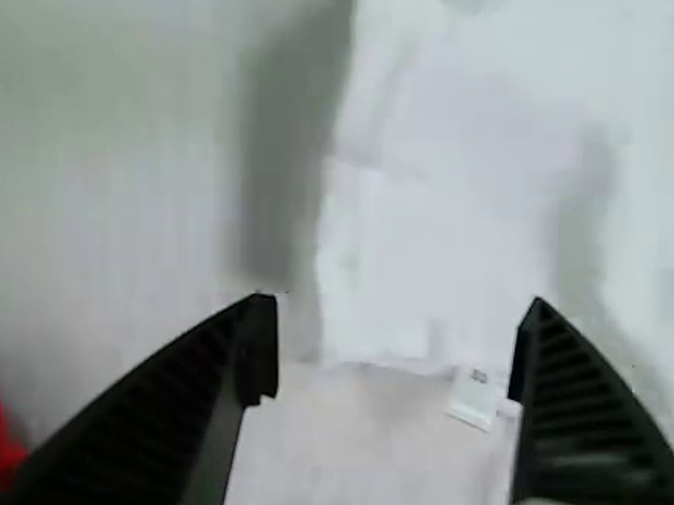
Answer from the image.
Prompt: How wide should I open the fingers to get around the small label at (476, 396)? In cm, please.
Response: It measures about 1.4 centimetres.

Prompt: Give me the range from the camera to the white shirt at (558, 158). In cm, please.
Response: The camera is 20.8 centimetres from the white shirt at (558, 158).

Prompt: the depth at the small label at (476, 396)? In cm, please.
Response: 22.0 centimetres or so.

